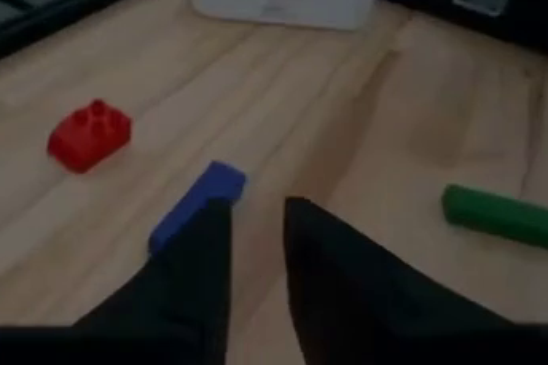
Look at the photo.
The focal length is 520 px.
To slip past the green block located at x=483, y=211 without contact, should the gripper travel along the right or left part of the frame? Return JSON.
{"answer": "left"}

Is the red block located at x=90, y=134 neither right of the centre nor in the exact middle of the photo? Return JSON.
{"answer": "yes"}

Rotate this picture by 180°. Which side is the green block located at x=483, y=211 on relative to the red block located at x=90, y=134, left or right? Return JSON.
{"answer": "left"}

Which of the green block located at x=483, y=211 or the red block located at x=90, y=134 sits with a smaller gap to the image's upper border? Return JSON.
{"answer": "the red block"}

